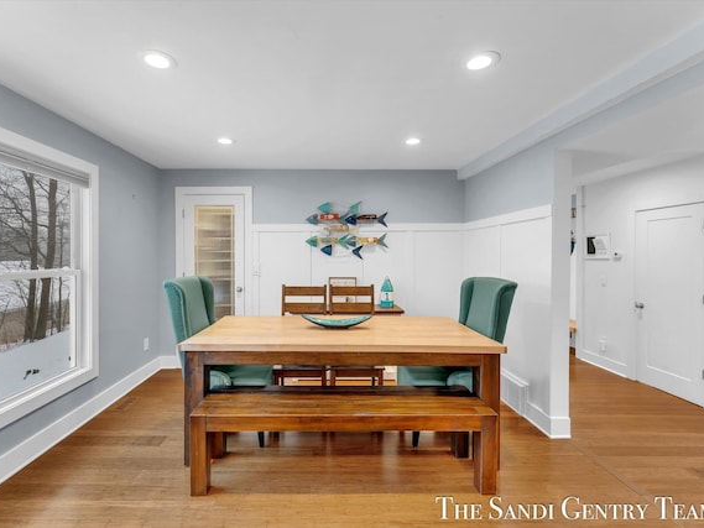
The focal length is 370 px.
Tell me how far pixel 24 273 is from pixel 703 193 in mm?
5335

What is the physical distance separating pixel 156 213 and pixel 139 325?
4.13ft

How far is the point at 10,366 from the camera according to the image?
2281 mm

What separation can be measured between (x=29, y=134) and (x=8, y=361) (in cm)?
144

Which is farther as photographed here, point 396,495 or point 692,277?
point 692,277

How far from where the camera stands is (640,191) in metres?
4.02

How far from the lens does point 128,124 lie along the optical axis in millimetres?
2755

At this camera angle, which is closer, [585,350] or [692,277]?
[692,277]

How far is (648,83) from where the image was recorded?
195cm

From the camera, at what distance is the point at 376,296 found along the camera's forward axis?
4.34 m

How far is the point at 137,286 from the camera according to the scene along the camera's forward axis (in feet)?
12.1

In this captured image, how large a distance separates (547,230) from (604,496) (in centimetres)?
168

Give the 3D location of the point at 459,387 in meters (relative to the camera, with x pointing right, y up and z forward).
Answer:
(0.68, -0.79, 2.39)

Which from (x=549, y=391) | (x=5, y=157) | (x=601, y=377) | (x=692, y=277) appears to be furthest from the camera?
(x=601, y=377)

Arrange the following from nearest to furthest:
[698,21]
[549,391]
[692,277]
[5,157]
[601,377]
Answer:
[698,21], [5,157], [549,391], [692,277], [601,377]

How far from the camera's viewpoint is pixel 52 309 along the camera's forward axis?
8.77 feet

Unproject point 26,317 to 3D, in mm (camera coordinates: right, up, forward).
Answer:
(-2190, -357, 2438)

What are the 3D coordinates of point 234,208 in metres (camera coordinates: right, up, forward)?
(-1.35, 0.64, 4.24)

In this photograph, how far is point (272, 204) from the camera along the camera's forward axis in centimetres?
425

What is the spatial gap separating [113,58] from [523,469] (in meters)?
3.23

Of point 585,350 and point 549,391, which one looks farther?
point 585,350

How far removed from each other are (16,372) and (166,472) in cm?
120

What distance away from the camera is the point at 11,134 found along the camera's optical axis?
214 centimetres
